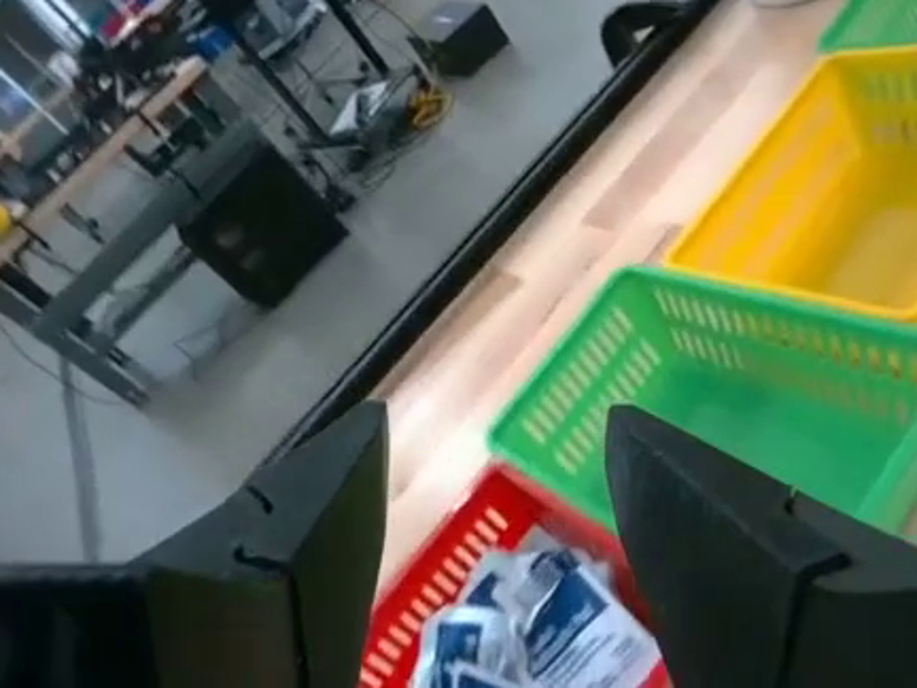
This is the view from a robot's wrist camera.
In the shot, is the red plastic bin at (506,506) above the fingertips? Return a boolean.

False

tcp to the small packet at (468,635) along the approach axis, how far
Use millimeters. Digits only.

100

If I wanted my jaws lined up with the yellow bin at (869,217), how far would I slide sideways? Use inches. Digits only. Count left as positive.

-7.9

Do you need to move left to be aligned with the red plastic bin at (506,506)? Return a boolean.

False

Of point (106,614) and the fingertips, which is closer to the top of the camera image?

The fingertips

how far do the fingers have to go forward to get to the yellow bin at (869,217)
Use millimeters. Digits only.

234

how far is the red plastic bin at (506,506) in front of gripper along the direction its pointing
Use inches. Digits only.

6.1

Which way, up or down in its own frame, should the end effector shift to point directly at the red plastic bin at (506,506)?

down

